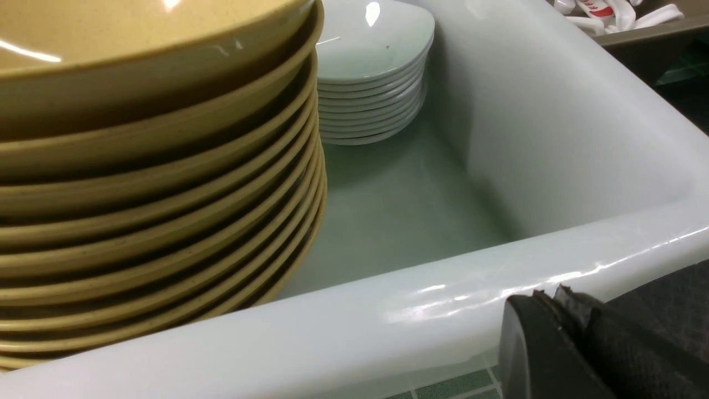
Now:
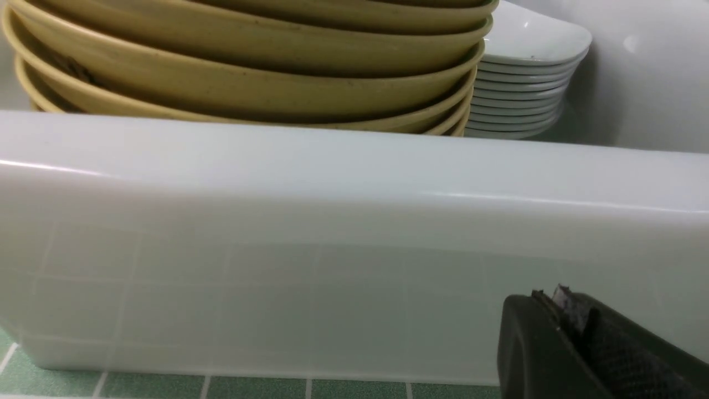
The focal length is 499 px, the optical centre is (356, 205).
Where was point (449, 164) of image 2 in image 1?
[277, 338]
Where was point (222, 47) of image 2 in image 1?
[58, 273]
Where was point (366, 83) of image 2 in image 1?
[202, 247]
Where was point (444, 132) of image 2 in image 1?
[297, 223]
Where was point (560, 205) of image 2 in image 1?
[369, 354]
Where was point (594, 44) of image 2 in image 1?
[439, 23]
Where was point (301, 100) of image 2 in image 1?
[148, 280]
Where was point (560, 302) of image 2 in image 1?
on the gripper
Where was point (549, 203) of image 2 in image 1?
[359, 355]
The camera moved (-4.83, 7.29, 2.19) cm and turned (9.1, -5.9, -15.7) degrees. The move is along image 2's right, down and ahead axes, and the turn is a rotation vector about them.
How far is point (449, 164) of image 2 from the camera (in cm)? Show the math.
In image 1: (277, 338)
Lens distortion: small
Corrected for the turn = (277, 338) rotated by (-9.1, 5.9, 15.7) degrees = (280, 403)
Disparity in y = 403 - 164 = 239 px
Pixels from centre = 403 - 205 = 198 px
Depth = (focal length * move down - pixels from centre * move ahead) / disparity = (499 * 7.29 - 198 * 2.19) / 239 = (3637.71 - 433.62) / 239 = 3204.09 / 239 = 13.4 cm
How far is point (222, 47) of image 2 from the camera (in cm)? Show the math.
In image 1: (58, 273)
Lens distortion: small
Corrected for the turn = (58, 273) rotated by (-9.1, 5.9, 15.7) degrees = (101, 274)
Disparity in y = 274 - 47 = 227 px
Pixels from centre = 274 - 205 = 69 px
Depth = (focal length * move down - pixels from centre * move ahead) / disparity = (499 * 7.29 - 69 * 2.19) / 227 = (3637.71 - 151.11) / 227 = 3486.6 / 227 = 15.4 cm
